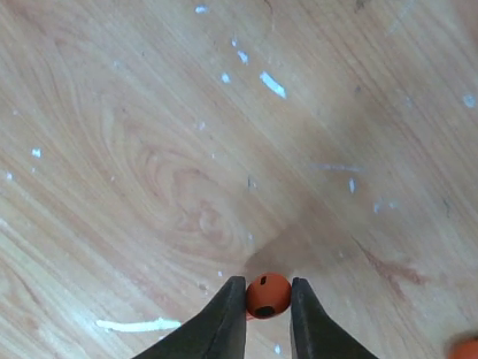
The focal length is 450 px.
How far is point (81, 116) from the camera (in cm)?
13.3
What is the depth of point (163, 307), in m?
0.169
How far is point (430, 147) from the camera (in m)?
0.130
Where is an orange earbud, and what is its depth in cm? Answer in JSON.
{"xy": [270, 291], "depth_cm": 13.8}
